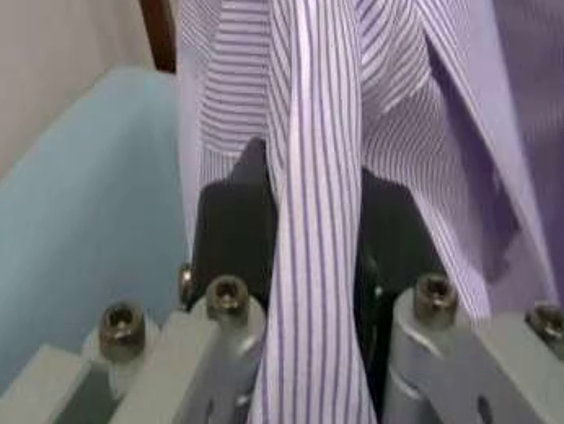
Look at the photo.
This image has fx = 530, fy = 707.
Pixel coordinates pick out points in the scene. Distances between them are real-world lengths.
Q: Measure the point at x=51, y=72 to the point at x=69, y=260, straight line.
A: about 24.5 cm
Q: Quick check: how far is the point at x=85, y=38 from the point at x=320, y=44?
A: about 72.6 cm
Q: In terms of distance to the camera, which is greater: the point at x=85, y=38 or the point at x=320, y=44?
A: the point at x=85, y=38
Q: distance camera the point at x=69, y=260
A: about 55.0 cm
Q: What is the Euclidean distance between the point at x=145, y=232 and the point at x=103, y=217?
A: about 6.9 cm
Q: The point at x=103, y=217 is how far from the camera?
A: about 60.1 cm
